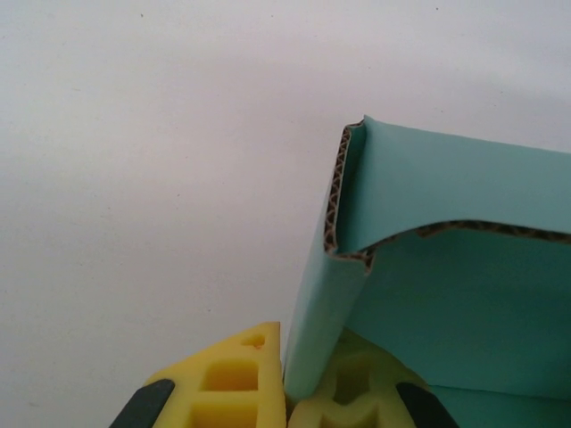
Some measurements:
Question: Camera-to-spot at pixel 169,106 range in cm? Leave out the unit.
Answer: 17.4

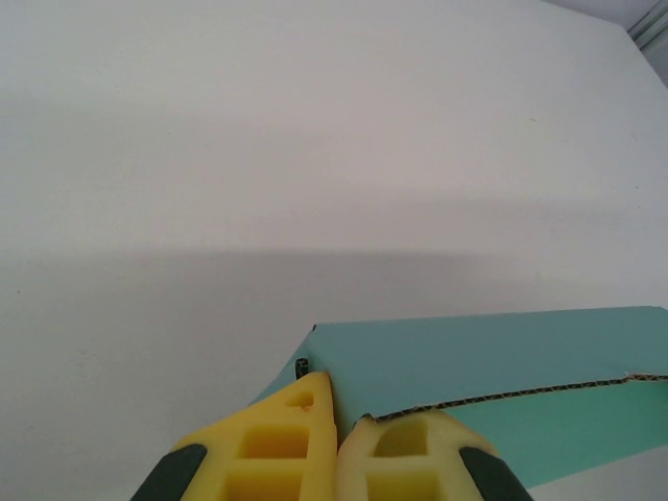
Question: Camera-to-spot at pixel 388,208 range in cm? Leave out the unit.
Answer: 26.0

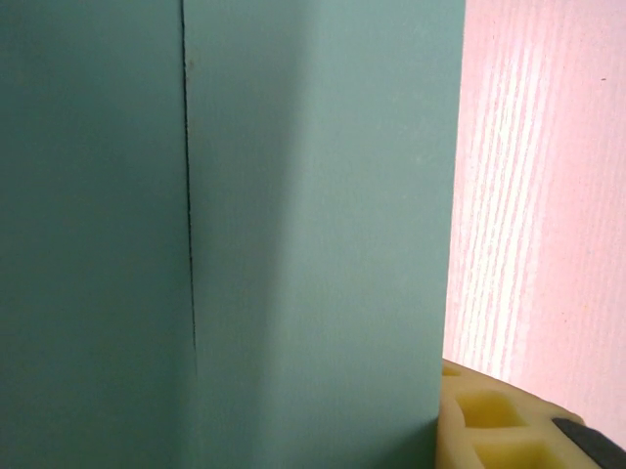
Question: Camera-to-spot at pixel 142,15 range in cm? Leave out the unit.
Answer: 5.5

